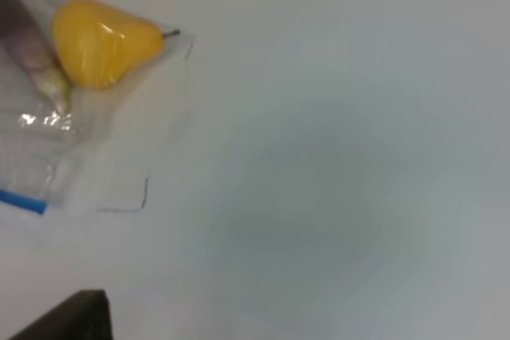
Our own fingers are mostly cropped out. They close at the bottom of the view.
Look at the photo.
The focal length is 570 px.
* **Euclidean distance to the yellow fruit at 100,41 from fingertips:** 426 millimetres
